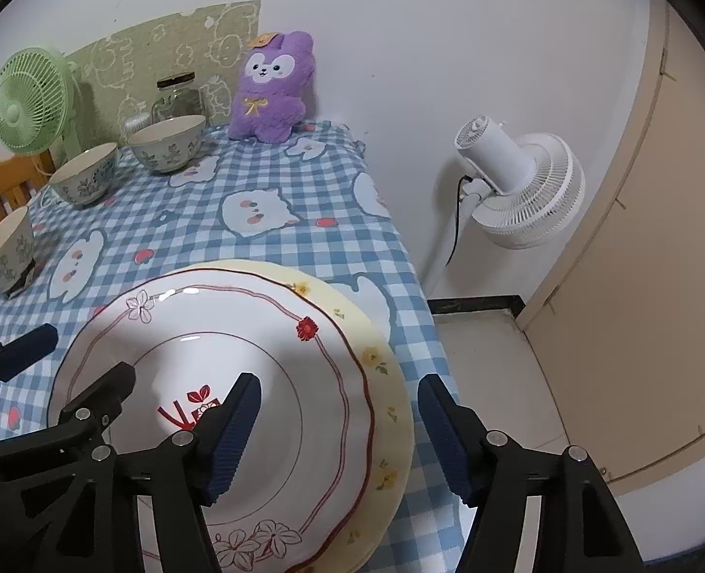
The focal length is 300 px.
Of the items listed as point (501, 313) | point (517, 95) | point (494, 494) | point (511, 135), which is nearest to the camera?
point (494, 494)

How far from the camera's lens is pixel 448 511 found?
5.24 inches

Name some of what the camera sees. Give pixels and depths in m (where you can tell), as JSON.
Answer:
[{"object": "purple plush toy", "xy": [271, 84], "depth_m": 0.392}, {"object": "white fan", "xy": [519, 188], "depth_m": 0.499}, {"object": "blue checked cloth", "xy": [225, 241], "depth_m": 0.267}, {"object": "green fan", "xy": [30, 100]}, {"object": "glass jar", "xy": [177, 97]}]

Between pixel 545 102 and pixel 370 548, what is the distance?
90.8 cm

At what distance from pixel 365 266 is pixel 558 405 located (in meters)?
1.18

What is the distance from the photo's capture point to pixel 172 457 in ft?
0.19

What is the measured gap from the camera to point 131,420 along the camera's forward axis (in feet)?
0.40

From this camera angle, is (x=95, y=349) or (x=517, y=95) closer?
(x=95, y=349)

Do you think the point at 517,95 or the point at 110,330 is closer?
the point at 110,330

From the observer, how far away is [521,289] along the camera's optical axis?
1169 mm

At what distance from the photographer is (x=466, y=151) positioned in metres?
0.49

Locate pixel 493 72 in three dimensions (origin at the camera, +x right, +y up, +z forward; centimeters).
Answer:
(33.0, 49.8, 49.6)

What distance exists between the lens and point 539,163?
0.47 metres

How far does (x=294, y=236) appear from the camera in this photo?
0.924 ft

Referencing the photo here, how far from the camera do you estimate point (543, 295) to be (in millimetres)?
1042

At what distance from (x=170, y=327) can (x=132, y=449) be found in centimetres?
8.0

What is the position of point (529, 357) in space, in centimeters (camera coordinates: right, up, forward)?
(76.6, -29.4, 109.3)

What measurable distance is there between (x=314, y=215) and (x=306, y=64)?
31.3 centimetres
